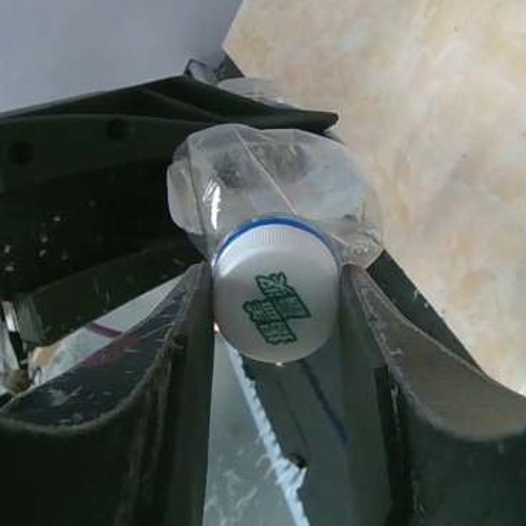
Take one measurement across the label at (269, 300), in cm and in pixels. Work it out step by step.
Actual size ≈ 1.7 cm
Endpoints: (255, 279), (296, 338)
Size in the image = √((296 − 255)² + (338 − 279)²) = 72 px
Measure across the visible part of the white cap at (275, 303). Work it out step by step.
Actual size ≈ 3.3 cm
Endpoints: (275, 218), (275, 361)
Size in the image = 361 − 218 = 143 px
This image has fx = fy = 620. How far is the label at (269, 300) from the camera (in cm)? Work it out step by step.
Distance = focal length × actual size / size in the image = 620 × 1.7 / 72 = 14.6 cm
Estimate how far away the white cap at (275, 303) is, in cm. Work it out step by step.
Distance = focal length × actual size / size in the image = 620 × 3.3 / 143 = 14.3 cm
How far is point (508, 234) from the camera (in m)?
0.323
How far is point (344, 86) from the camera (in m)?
0.483
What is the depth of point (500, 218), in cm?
32.9
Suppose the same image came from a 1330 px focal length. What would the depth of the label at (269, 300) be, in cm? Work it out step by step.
Distance = focal length × actual size / size in the image = 1330 × 1.7 / 72 = 31.4 cm
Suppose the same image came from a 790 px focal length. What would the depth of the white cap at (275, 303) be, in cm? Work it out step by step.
Distance = focal length × actual size / size in the image = 790 × 3.3 / 143 = 18.2 cm
